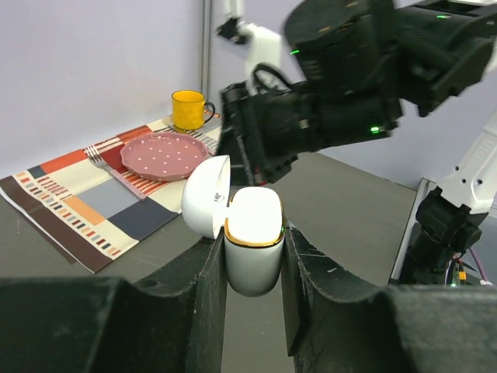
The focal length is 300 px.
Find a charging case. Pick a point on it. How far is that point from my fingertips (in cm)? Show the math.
Where the fingertips would meet: at (254, 226), depth ~ 14.9 cm
Charging case: at (251, 217), depth ~ 11.4 cm
Ahead = object depth - fingertip depth = 11.4 - 14.9 = -3.5 cm
Right of the fingertips ~ -0.1 cm
Down from the fingertips ~ -0.8 cm
Total distance = sqrt(ahead**2 + right**2 + down**2) = sqrt((-3.5)**2 + (-0.1)**2 + (-0.8)**2) = 3.6 cm
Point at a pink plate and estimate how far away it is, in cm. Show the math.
Position in the image: (166, 155)
Edge pixels: (122, 156), (207, 156)
Span in pixels = 207 - 122 = 85 px
True span ~ 19.4 cm
Depth = focal length * true span / span in pixels = 300 * 19.4 / 85 = 68.5 cm
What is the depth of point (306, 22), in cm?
19.4
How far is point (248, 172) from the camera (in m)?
0.297
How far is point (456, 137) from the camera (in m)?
0.708
